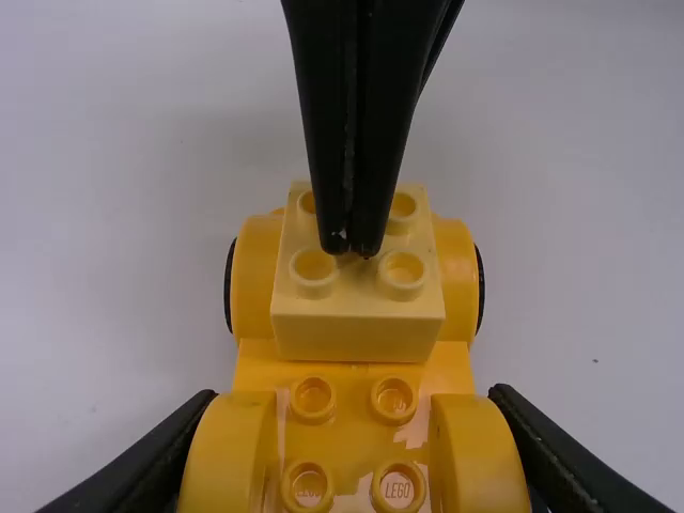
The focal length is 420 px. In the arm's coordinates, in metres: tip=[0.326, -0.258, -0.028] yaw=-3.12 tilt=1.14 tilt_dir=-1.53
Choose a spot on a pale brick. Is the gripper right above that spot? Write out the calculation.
Pale brick: at (358, 331)
Spot straight below the gripper: (353, 412)
Error right in the image: about 0.002 m
Error up in the image: about 0.008 m
Image right, in the arm's axes = (cos(yaw), sin(yaw)) = (cos(-3.12), sin(-3.12)) = (-1.000, -0.022)
Image up, in the arm's axes = (-sin(yaw), cos(yaw)) = (0.022, -1.000)
Move = error right * image right + error up * image up = 0.002 * (-1.000, -0.022) + 0.008 * (0.022, -1.000) = (-0.002, -0.008) m
Target = tip + move = (0.326, -0.258) + (-0.002, -0.008) = (0.324, -0.266) m
Length of the move = sqrt((-0.002)^2 + (-0.008)^2) = 0.008 m
Lined up (within 0.02 m)? 0.008 < 0.02, so yes
